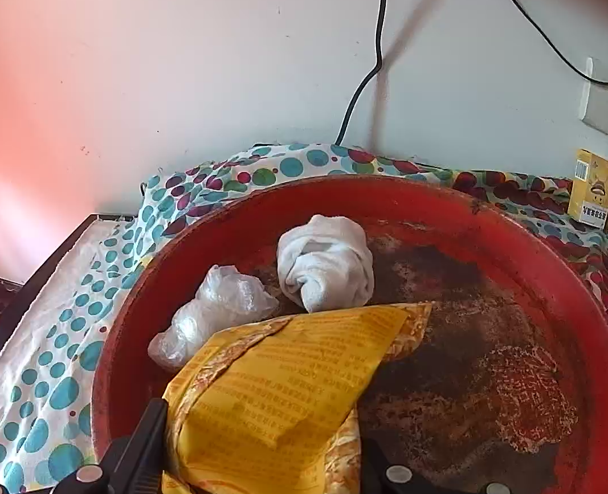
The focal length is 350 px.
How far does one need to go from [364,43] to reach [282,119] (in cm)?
14.4

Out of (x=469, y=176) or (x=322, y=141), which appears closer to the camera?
(x=469, y=176)

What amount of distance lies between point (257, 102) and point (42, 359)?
0.430 metres

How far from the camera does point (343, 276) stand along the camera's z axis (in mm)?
185

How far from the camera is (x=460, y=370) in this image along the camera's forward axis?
0.188m

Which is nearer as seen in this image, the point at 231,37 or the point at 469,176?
the point at 469,176

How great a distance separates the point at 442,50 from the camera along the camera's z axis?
0.320 meters

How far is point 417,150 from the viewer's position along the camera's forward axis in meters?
0.402

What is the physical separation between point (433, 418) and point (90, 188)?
655 millimetres

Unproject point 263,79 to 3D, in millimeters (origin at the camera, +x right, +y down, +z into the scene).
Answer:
(-41, -207, 393)

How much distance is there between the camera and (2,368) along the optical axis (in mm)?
318

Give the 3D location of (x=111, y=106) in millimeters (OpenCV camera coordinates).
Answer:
(-279, -232, 452)

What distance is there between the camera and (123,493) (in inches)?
2.14

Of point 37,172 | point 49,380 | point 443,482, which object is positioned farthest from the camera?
point 37,172

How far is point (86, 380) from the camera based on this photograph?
17.2cm

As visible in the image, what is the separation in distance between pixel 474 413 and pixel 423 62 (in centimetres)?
34.2

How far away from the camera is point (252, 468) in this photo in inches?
2.83

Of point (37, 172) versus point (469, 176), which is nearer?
point (469, 176)

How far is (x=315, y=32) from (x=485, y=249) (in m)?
0.284

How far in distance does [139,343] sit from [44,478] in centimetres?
10.1

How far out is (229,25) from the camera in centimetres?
35.5

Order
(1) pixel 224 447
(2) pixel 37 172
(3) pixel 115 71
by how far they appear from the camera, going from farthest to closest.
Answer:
1. (2) pixel 37 172
2. (3) pixel 115 71
3. (1) pixel 224 447

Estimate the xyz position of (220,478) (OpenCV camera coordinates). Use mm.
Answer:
(-19, 56, 70)
